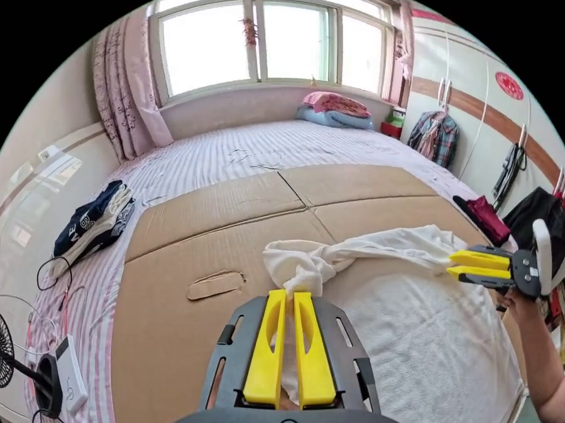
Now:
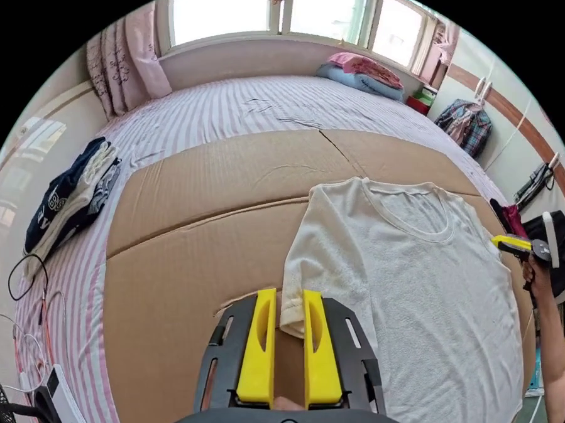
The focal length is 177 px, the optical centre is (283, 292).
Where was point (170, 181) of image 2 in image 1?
[171, 215]
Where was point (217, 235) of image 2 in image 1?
[197, 245]
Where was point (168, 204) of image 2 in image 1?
[169, 229]
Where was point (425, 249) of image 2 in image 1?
[349, 240]
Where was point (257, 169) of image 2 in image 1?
[227, 205]
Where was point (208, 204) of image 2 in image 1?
[194, 228]
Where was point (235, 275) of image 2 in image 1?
[204, 266]
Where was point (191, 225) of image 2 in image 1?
[183, 241]
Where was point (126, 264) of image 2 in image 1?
[139, 264]
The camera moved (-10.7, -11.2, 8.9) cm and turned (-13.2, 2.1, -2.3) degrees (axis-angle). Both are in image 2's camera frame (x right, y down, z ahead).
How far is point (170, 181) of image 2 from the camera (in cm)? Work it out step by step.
In image 1: (171, 215)
Lens distortion: too large to triangulate
Depth ≈ 26.8 cm
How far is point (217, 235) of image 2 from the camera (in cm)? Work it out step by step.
In image 1: (197, 245)
Lens distortion: too large to triangulate
Depth ≈ 23.2 cm
